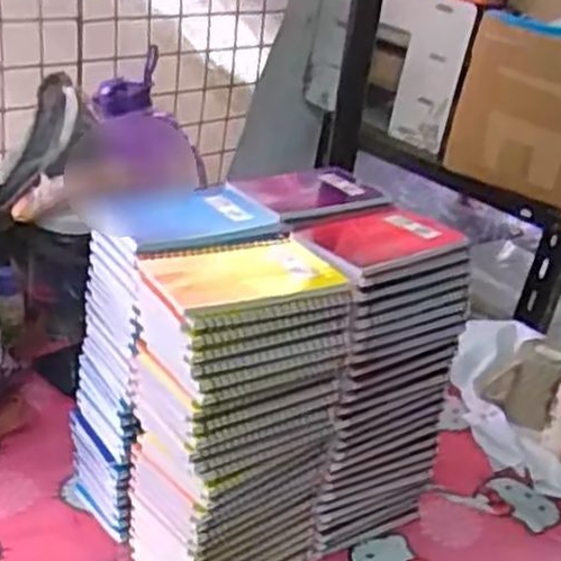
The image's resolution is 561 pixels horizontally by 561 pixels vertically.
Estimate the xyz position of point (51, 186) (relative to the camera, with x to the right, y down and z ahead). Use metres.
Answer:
(-0.250, -0.102, 0.943)

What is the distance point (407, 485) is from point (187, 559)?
23.7 centimetres

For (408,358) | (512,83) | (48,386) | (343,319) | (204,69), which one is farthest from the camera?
(204,69)

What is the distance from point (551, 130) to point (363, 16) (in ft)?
0.913

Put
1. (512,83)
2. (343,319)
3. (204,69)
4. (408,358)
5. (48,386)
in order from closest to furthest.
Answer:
(343,319), (408,358), (48,386), (512,83), (204,69)

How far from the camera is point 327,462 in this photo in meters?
0.705

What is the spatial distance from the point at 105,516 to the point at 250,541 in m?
0.145

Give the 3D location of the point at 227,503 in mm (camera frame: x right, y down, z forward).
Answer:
(-40, 167, 641)

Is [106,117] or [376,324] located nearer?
[376,324]

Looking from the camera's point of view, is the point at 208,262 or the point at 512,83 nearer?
the point at 208,262

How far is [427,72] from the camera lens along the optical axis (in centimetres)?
127.9

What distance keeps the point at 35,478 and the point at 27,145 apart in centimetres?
44.4

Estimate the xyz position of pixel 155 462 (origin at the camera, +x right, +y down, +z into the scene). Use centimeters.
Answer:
(-9.6, 14.0, 65.5)

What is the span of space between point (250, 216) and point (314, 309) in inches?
5.46

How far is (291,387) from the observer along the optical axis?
0.624 m

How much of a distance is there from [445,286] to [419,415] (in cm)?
12.3

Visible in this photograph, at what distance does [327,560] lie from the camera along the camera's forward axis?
2.483 feet

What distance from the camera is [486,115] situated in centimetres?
115.7

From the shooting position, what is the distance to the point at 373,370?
692 mm

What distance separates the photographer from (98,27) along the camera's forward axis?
115.0 centimetres

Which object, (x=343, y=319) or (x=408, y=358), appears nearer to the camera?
(x=343, y=319)

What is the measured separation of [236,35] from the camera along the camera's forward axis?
4.353ft

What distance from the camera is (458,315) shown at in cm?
73.3
